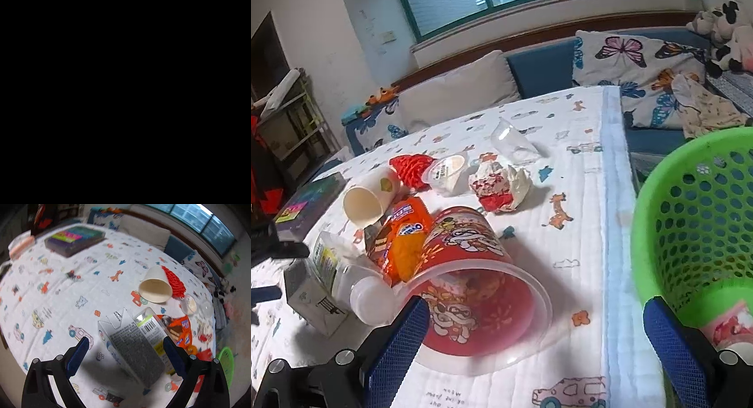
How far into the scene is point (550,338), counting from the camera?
about 0.17 m
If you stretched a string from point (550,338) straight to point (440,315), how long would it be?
about 0.08 m
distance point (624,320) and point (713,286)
about 0.26 m
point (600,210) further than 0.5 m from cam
no
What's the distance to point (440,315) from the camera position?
about 0.19 m
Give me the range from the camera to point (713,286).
about 0.30 m
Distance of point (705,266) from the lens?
about 0.28 m
